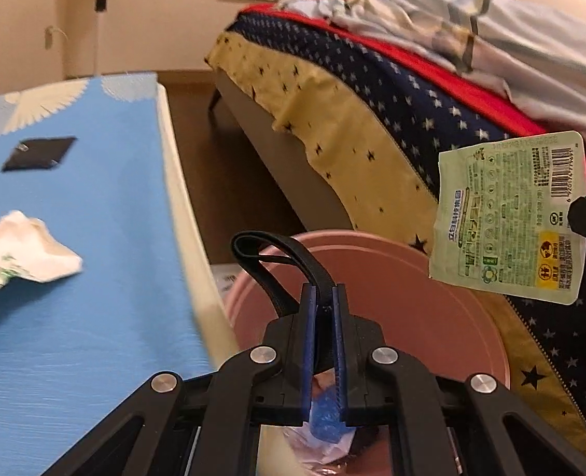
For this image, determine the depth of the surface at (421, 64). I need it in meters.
0.344 m

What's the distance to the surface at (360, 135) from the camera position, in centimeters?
39.6 cm

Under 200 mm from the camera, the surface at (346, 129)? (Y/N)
N

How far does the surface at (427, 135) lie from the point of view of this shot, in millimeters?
289 mm

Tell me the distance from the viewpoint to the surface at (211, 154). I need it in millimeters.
1002 mm

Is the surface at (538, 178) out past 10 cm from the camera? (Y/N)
Y

